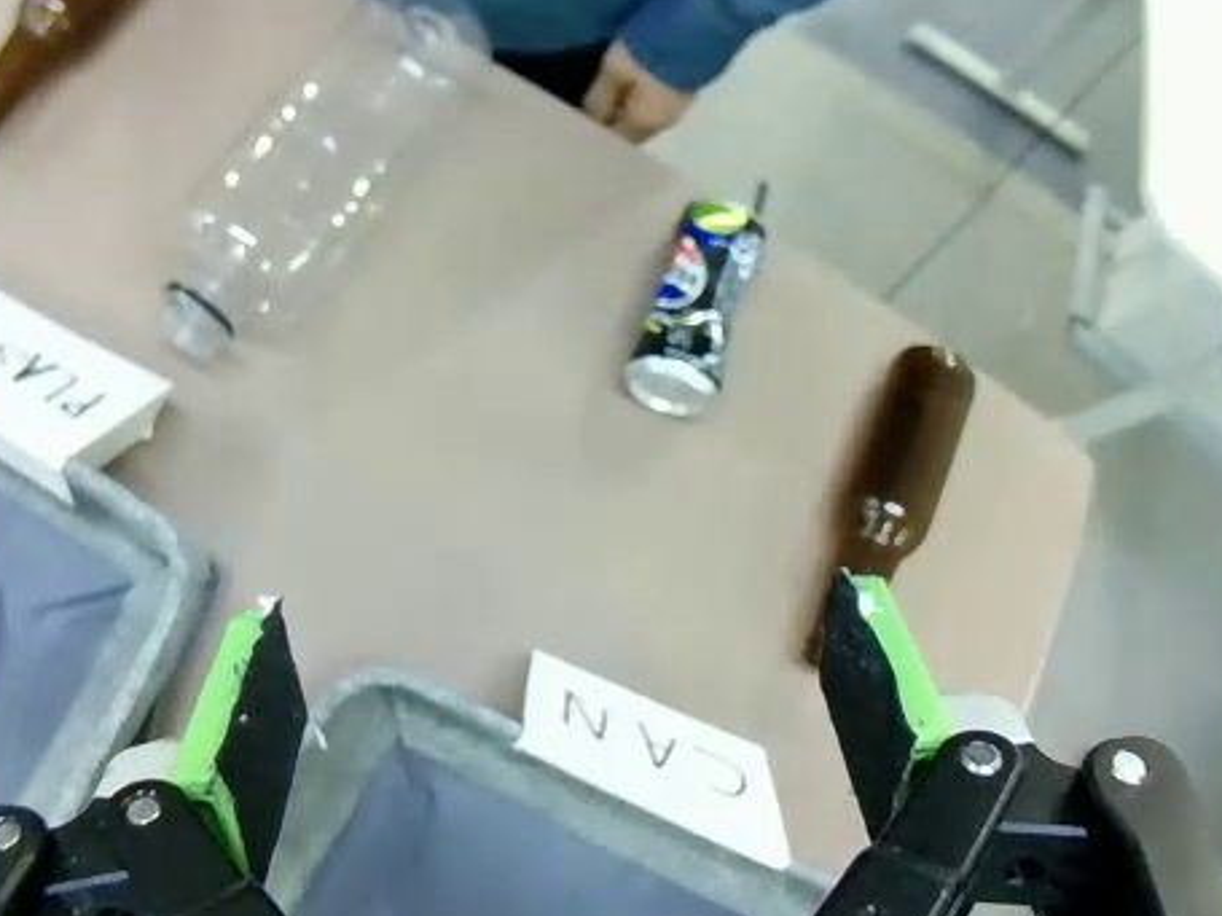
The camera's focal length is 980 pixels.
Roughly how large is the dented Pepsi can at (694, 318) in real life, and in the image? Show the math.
Actual size ≈ 12.2 cm
Edge pixels: (661, 412), (736, 206)
Size in pixels = √((736 - 661)² + (412 - 206)²) = 219 px
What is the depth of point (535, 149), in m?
0.566
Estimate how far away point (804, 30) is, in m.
1.833
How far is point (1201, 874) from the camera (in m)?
0.070
